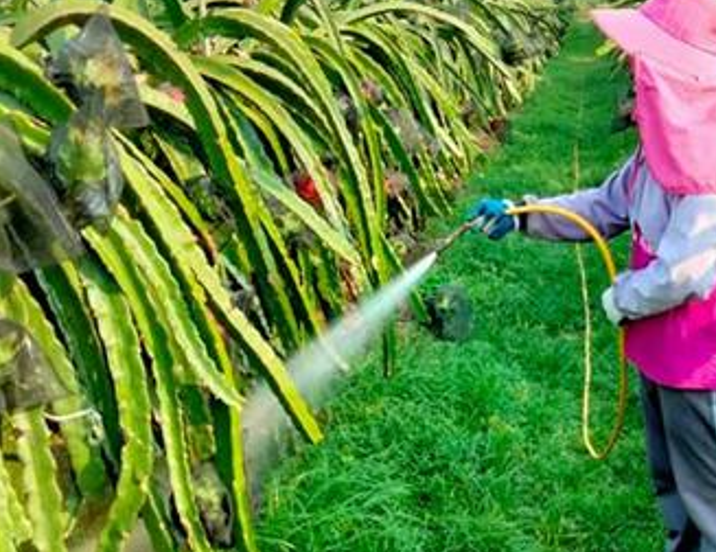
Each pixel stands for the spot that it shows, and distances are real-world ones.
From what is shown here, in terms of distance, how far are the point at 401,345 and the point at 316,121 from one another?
0.98m

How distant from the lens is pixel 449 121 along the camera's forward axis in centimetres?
469

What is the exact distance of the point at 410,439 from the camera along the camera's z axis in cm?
242

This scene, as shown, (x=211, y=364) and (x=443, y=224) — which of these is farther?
(x=443, y=224)

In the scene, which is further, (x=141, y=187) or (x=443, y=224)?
(x=443, y=224)

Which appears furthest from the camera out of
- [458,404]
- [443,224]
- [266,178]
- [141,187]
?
[443,224]

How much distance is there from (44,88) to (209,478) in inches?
26.1

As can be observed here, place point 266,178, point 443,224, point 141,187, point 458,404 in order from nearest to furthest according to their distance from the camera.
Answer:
point 141,187
point 266,178
point 458,404
point 443,224

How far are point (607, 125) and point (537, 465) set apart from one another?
5069mm

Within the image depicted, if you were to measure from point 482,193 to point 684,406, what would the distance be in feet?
10.6

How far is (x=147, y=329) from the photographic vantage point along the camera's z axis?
1426 mm

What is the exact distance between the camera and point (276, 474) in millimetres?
2267

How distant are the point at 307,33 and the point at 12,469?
1505 mm

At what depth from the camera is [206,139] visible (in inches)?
64.6

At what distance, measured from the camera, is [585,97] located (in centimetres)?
870

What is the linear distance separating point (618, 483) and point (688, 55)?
3.41ft

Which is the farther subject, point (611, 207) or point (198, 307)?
point (611, 207)

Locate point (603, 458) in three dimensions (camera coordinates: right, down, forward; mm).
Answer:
(572, 428, 2444)

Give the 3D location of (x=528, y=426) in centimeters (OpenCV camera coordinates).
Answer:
(43, 38, 263)

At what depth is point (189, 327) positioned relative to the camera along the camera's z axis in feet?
4.83

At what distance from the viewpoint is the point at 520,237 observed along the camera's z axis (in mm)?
4263

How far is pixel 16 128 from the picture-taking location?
4.37 feet

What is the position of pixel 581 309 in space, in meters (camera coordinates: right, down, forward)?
(0.74, 0.11, 3.50)
